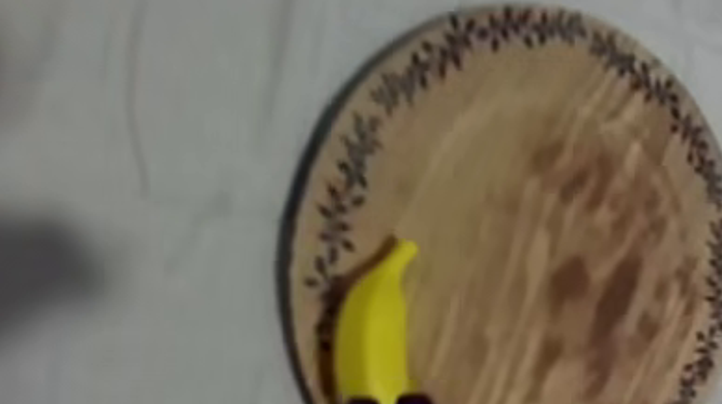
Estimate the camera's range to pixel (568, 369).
approximately 420 millimeters

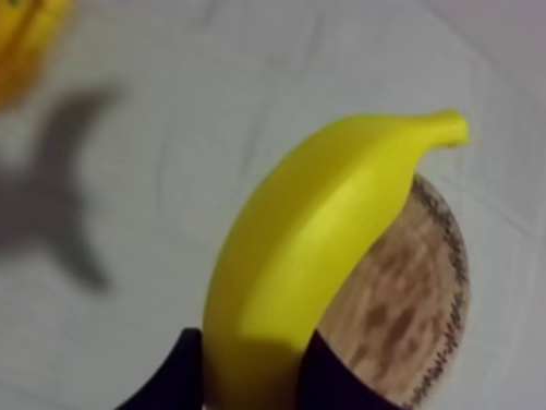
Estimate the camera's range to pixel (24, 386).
approximately 280 millimeters

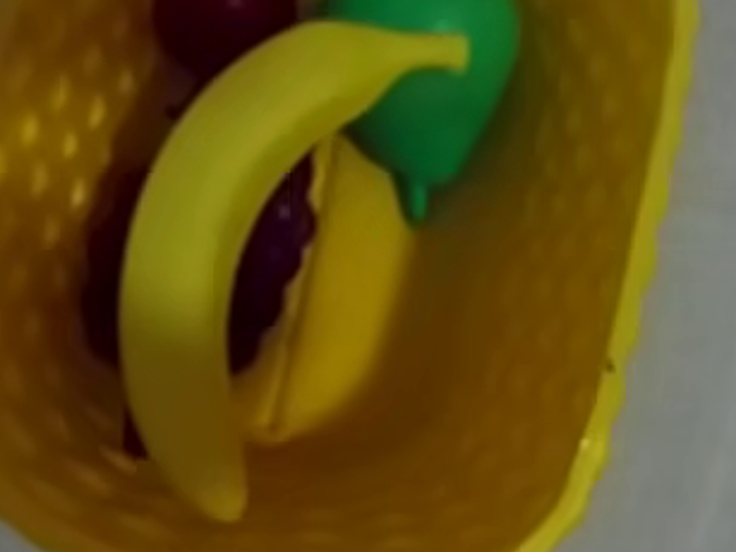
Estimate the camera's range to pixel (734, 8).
approximately 350 millimeters

